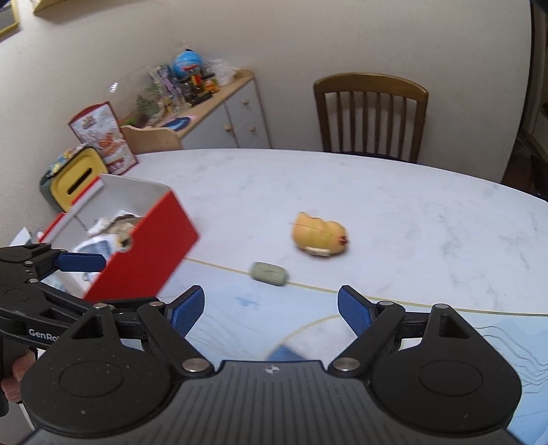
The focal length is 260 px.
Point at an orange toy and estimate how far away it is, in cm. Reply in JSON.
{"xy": [320, 234], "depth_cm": 30.7}
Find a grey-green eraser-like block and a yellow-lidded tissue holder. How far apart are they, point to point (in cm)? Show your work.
Grey-green eraser-like block: pixel (269, 273), depth ≈ 31.4 cm
Yellow-lidded tissue holder: pixel (74, 178), depth ≈ 49.6 cm
Difference in the image plane ≈ 52.5 cm
Depth difference = 49.6 - 31.4 = 18.2 cm
Distance = √(difference in the image plane² + depth difference²) = √(52.5² + 18.2²) = 55.6 cm
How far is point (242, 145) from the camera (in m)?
0.976
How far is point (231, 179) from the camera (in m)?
0.488
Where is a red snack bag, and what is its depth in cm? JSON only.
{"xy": [103, 137], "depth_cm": 54.6}
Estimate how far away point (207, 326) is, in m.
0.294
